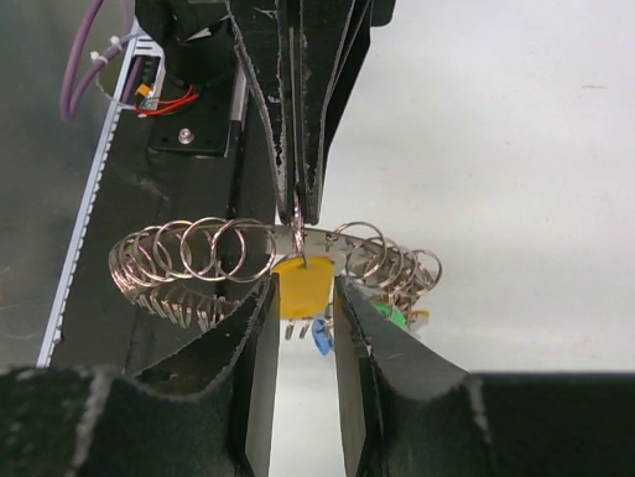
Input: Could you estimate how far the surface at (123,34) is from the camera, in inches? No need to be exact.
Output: Close to 20 in.
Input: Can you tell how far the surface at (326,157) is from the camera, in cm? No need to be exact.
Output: Roughly 17 cm.
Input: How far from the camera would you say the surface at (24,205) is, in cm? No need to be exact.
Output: Somewhere near 42 cm.
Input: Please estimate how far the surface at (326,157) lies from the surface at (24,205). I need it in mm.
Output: Best guess: 369 mm.
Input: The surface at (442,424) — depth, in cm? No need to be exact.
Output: Estimated at 4 cm.
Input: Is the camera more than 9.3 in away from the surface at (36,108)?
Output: yep
